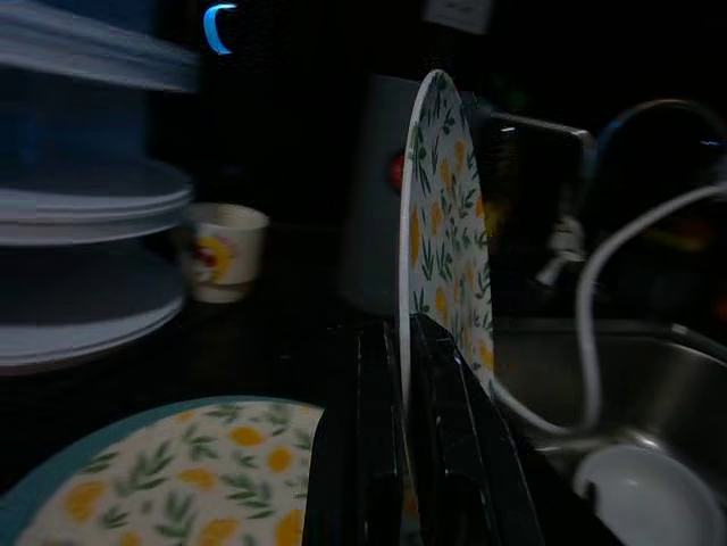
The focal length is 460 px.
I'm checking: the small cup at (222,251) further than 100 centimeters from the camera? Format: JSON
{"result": false}
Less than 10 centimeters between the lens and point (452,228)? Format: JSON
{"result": false}
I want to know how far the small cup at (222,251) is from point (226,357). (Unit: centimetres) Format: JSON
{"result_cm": 10.4}
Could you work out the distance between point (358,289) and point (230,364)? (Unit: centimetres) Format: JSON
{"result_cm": 17.5}
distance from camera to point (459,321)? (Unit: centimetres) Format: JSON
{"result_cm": 20.1}
